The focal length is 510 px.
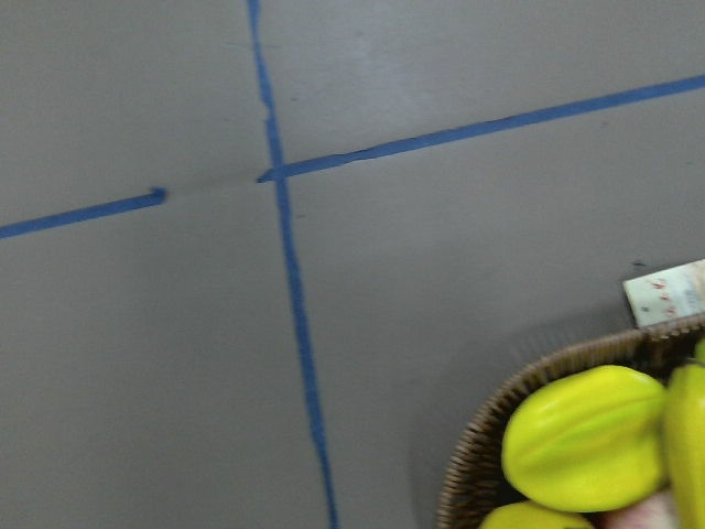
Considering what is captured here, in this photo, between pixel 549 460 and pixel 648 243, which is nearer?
pixel 549 460

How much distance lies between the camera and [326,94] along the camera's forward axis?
0.396 meters

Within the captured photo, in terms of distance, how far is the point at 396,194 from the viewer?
37.5 centimetres

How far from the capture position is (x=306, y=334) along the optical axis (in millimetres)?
359

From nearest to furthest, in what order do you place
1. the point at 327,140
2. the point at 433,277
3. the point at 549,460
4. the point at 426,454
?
the point at 549,460
the point at 426,454
the point at 433,277
the point at 327,140

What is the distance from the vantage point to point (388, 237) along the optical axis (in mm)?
369

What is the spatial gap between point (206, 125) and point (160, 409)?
0.704 feet

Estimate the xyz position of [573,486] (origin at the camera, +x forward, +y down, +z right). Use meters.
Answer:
(0.265, 0.117, 0.114)

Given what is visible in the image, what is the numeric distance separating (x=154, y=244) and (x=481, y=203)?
0.243m

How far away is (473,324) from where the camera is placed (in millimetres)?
352

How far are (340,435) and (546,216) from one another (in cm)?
21.1

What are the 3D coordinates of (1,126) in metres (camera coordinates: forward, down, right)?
(0.410, -0.111, -0.285)

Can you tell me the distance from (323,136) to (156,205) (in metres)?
0.137

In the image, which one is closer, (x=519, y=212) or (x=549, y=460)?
(x=549, y=460)

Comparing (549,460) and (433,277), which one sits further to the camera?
(433,277)

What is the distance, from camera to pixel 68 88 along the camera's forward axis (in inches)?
16.25

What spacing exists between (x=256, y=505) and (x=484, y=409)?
16.5cm

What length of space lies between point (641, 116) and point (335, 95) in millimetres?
228

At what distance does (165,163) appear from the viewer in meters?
0.393

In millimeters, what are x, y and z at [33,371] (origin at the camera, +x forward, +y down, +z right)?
(367, 79, -231)

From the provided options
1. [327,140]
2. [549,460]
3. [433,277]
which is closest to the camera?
[549,460]

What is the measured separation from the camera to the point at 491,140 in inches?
14.91

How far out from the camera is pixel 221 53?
410 millimetres
